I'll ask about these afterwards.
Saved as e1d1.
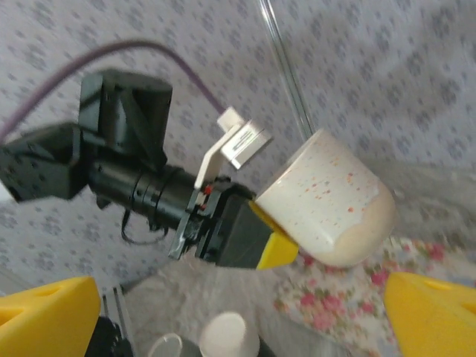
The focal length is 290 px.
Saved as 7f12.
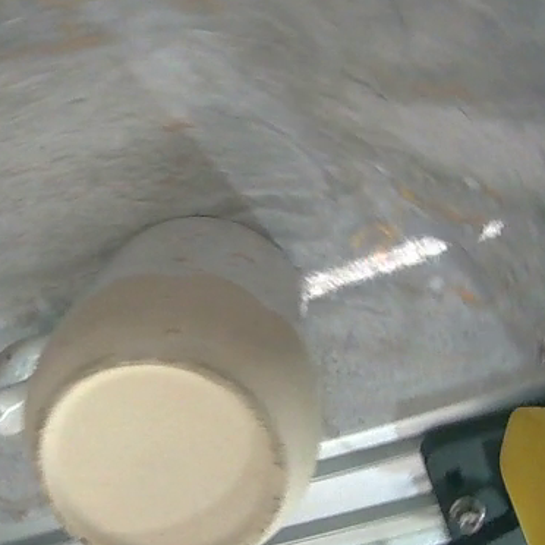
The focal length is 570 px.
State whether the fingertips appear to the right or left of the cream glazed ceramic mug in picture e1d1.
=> left
